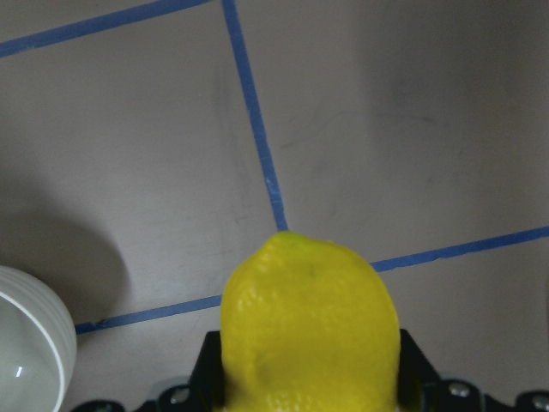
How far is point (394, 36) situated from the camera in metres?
0.290

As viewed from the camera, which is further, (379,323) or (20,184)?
(20,184)

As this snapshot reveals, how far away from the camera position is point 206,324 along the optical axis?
0.357 meters

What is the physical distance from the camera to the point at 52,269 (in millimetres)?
344

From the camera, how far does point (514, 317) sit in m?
0.353

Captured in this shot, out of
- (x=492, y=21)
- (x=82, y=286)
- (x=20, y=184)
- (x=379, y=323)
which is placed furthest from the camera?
(x=82, y=286)

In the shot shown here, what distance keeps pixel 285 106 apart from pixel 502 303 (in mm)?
256

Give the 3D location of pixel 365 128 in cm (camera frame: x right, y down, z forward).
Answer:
(7.0, -6.1, 30.8)

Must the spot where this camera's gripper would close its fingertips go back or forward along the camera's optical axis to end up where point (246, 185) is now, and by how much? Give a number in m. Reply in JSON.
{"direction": "forward", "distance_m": 0.161}

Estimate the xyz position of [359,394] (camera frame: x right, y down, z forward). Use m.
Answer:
(0.025, 0.056, 0.119)

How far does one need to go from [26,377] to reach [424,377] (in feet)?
1.297

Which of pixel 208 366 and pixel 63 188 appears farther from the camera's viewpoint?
pixel 63 188

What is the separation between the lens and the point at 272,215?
0.328 meters

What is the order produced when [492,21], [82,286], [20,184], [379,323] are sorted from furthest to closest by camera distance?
1. [82,286]
2. [20,184]
3. [492,21]
4. [379,323]

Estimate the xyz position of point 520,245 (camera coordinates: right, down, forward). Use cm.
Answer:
(20.6, 3.2, 33.5)

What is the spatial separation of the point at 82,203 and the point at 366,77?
0.247 m

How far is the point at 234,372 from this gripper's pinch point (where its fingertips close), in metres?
0.044

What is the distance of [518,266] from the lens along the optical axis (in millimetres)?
340

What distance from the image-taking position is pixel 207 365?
12.8 cm

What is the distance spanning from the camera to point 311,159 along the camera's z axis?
1.034 feet

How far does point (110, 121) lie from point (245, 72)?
11.1 cm

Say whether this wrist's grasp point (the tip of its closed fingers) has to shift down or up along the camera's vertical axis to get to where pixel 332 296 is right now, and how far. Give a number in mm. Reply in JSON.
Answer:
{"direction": "up", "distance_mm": 30}

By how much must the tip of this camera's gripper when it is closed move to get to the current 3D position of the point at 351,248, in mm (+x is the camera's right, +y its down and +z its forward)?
(52, -23, 176)

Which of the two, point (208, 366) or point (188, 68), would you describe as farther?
point (188, 68)

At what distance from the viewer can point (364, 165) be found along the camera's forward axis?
0.316 meters

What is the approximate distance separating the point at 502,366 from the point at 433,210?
17.0 centimetres

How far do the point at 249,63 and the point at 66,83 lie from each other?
139 mm
